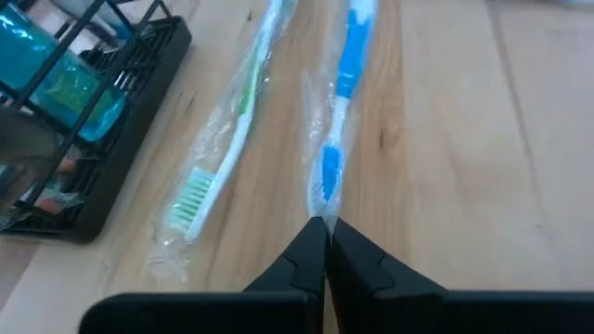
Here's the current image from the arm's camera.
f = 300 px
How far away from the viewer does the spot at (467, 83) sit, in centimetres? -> 13.7 centimetres
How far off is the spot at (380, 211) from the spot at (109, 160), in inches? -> 5.1 inches
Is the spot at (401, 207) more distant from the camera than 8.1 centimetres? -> Yes
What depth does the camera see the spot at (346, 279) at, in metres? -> 0.076 metres
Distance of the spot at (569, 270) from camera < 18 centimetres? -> Yes
